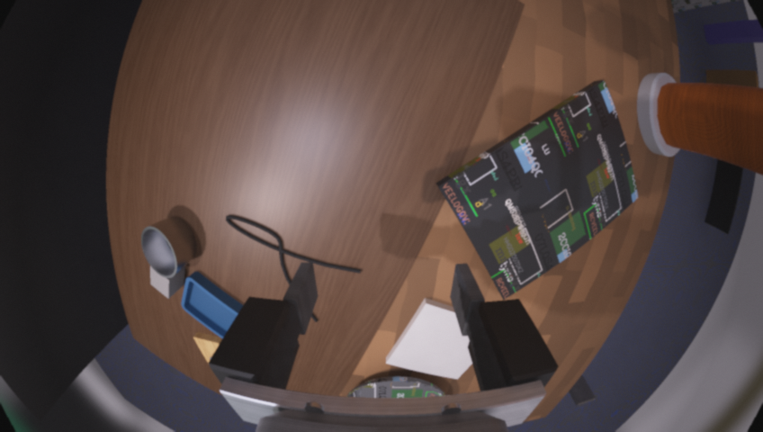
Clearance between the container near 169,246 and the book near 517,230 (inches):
9.2 inches
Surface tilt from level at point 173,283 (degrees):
88°
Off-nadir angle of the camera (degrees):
19°
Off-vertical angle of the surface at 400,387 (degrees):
90°
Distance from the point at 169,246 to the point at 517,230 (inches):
13.5 inches
